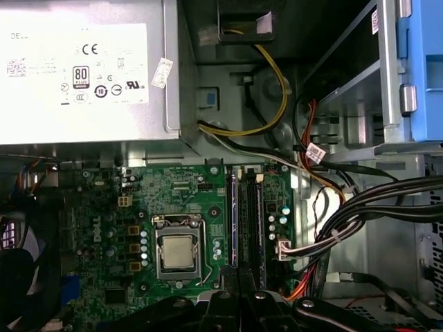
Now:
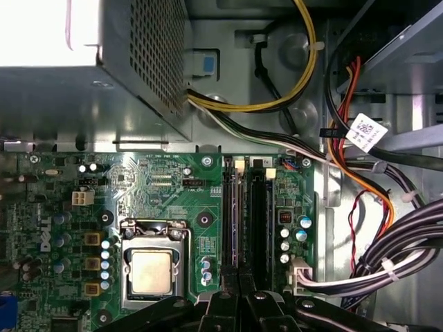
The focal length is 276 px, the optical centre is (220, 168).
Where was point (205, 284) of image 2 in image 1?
[216, 258]
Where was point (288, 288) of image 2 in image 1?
[276, 257]
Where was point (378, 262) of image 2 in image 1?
[330, 232]
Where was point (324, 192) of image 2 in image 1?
[298, 188]
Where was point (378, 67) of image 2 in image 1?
[327, 105]
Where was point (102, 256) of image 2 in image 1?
[141, 242]
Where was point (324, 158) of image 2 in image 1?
[296, 165]
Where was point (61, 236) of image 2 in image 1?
[109, 229]
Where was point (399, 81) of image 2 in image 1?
[345, 110]
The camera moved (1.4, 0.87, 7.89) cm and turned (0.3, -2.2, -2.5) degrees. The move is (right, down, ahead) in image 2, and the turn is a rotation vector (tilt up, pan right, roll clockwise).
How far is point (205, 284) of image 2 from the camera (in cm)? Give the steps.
In image 1: (216, 258)
Lens distortion: small
Corrected for the turn = (216, 258) rotated by (-0.3, 2.2, 2.5) degrees = (223, 260)
Disparity in y = 260 - 284 = -24 px
Pixels from centre = 260 - 168 = 92 px
Depth = (focal length * move down - pixels from centre * move ahead) / disparity = (276 * 0.87 - 92 * 7.89) / (-24) = (240.12 - 725.88) / (-24) = -485.76 / (-24) = 20.2 cm
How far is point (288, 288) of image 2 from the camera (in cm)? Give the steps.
In image 1: (276, 257)
Lens distortion: small
Corrected for the turn = (276, 257) rotated by (-0.3, 2.2, 2.5) degrees = (283, 262)
Disparity in y = 262 - 288 = -26 px
Pixels from centre = 262 - 168 = 94 px
Depth = (focal length * move down - pixels from centre * move ahead) / disparity = (276 * 0.87 - 94 * 7.89) / (-26) = (240.12 - 741.66) / (-26) = -501.54 / (-26) = 19.3 cm
